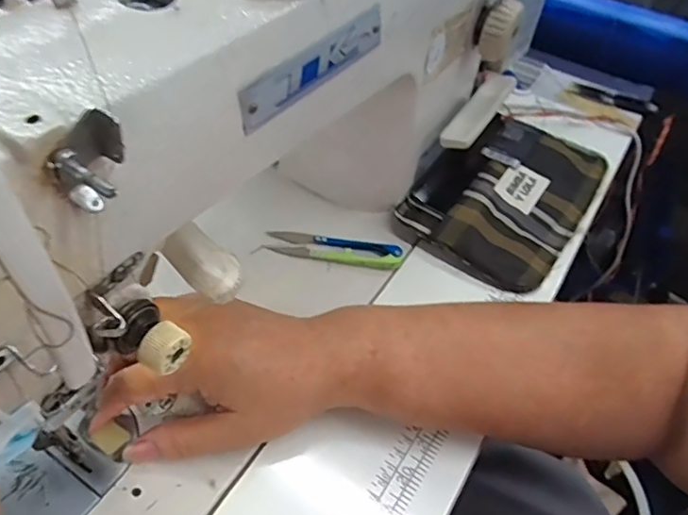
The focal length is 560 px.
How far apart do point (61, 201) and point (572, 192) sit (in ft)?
1.361

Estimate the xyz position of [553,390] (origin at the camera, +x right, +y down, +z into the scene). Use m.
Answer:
(0.114, 0.072, 0.309)

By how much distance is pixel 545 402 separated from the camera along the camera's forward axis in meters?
0.308

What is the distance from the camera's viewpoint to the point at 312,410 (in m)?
0.312

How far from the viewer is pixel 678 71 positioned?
0.596m

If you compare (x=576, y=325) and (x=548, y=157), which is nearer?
(x=576, y=325)

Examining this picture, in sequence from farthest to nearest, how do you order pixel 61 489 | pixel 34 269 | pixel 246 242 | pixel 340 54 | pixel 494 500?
pixel 494 500, pixel 246 242, pixel 61 489, pixel 340 54, pixel 34 269

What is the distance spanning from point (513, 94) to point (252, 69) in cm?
42.5

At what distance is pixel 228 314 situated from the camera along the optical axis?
0.321 meters

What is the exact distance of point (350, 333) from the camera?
12.71 inches

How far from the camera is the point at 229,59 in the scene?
0.212m

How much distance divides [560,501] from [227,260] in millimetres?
432

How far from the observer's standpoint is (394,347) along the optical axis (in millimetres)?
318

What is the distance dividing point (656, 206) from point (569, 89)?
40.9 centimetres

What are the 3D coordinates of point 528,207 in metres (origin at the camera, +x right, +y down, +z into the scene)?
(0.149, -0.040, 0.458)

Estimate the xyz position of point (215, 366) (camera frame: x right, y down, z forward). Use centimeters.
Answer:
(-6.9, 5.8, 29.9)

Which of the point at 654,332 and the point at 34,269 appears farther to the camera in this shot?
the point at 654,332

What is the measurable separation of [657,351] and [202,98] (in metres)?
0.270

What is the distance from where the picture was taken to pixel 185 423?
30.7cm

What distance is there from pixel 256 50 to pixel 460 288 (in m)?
0.261

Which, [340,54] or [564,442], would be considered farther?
[564,442]

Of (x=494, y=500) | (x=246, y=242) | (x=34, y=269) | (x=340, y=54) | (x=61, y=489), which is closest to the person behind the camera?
(x=34, y=269)

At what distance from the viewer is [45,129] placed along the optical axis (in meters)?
0.162
